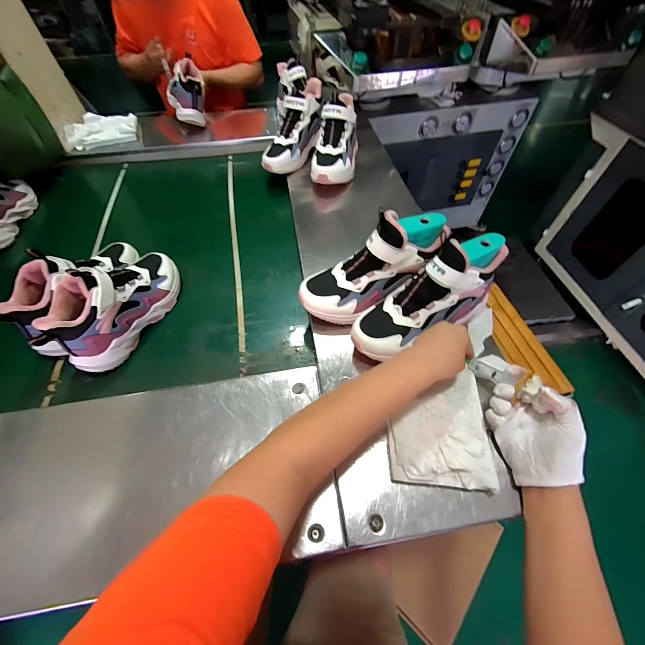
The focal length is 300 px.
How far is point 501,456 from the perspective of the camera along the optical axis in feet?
1.264

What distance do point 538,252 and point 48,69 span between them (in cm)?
206.4

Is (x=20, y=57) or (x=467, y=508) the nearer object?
(x=467, y=508)

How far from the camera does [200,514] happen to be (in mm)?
197

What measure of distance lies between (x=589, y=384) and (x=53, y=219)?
2.154m

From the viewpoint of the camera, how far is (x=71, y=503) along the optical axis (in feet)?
2.016

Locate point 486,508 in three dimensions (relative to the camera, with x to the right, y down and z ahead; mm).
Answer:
(199, 227, 359)

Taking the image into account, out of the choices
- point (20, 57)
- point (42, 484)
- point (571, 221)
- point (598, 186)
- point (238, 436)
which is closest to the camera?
point (238, 436)

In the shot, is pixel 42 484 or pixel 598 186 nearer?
pixel 42 484

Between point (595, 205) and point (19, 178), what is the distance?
1984 millimetres

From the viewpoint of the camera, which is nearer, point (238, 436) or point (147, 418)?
point (238, 436)

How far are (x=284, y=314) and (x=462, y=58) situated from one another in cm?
96.8

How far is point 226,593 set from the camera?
6.51 inches

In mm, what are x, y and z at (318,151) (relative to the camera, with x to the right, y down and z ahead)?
(-10, -414, 715)

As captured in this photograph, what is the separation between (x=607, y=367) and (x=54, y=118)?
221.2cm

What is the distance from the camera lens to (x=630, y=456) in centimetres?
132.7

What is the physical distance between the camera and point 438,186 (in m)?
1.486

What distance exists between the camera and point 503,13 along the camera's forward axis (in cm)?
89.2

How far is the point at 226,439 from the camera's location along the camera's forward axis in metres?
0.415

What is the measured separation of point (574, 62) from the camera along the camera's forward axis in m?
1.016

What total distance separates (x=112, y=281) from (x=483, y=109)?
58.52 inches

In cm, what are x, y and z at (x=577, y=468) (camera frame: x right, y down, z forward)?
(27.7, 15.9, 32.1)

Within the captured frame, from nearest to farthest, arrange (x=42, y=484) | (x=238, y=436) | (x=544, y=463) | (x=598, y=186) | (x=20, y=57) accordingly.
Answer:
(x=544, y=463)
(x=238, y=436)
(x=42, y=484)
(x=20, y=57)
(x=598, y=186)
